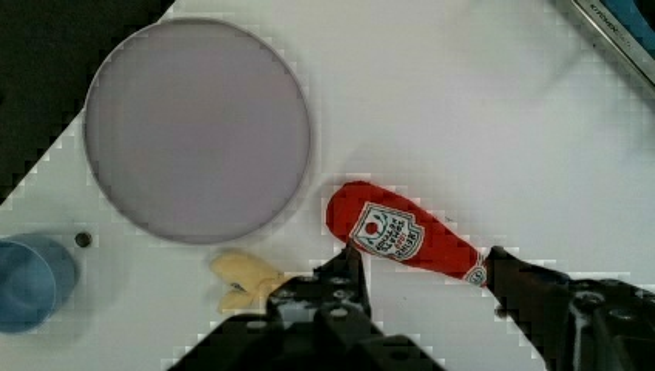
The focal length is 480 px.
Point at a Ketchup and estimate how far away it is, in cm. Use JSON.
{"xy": [402, 235], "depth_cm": 49.7}
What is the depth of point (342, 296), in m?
0.123
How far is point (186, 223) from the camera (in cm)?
53.2
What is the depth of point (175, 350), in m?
0.531
